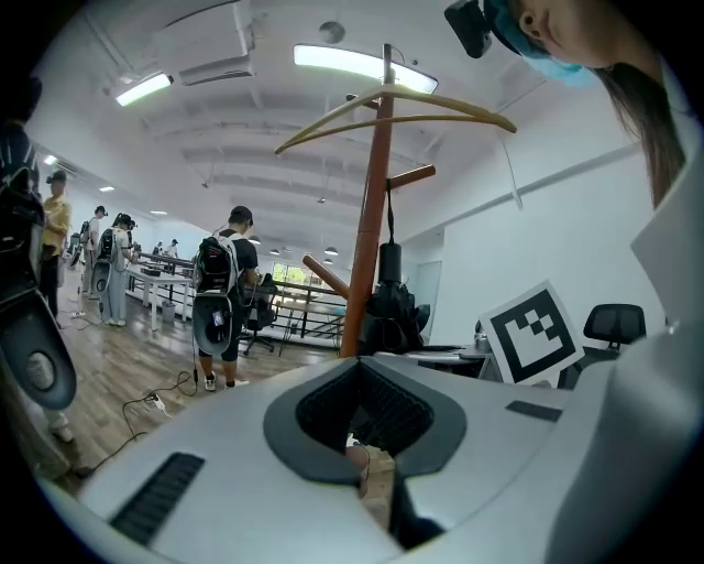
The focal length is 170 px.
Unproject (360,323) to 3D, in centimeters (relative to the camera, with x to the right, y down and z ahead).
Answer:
(0.9, 5.9, 21.4)

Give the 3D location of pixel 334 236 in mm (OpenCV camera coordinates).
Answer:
(-535, -1228, 4713)

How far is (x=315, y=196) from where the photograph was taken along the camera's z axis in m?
3.682

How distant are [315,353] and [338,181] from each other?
135.94 inches

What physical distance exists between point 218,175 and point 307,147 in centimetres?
233.9

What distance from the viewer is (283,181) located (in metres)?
3.395

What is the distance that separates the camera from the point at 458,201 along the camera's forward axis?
1667 mm

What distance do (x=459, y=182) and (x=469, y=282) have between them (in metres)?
1.234

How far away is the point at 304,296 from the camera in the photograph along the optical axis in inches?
104.99

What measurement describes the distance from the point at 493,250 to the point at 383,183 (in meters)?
1.575

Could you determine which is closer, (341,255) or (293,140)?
(293,140)

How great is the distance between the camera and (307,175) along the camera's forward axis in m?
3.201

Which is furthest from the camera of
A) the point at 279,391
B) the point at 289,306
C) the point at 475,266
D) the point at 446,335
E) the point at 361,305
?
the point at 289,306

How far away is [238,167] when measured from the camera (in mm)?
2810

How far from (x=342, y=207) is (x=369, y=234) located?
436.8 cm

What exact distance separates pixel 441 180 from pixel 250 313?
317.5cm

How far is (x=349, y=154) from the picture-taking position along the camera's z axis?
2627mm

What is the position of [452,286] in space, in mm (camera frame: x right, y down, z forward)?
(1098, 93, 1678)

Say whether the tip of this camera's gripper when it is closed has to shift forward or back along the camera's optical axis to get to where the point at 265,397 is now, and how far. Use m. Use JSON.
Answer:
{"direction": "back", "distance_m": 0.052}

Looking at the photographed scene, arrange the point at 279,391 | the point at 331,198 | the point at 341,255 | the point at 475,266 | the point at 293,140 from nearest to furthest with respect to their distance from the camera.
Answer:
the point at 279,391 → the point at 293,140 → the point at 475,266 → the point at 331,198 → the point at 341,255

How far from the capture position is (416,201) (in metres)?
2.650

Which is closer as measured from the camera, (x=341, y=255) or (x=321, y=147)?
(x=321, y=147)

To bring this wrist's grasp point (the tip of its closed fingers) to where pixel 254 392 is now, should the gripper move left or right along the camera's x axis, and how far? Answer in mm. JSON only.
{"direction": "left", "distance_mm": 52}

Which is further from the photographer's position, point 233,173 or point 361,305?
point 233,173

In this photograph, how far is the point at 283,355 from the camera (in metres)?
2.149

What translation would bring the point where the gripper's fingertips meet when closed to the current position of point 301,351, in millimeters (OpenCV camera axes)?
(-831, 1122, 2357)

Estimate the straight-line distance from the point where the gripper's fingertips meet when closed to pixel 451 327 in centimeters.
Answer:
184.9
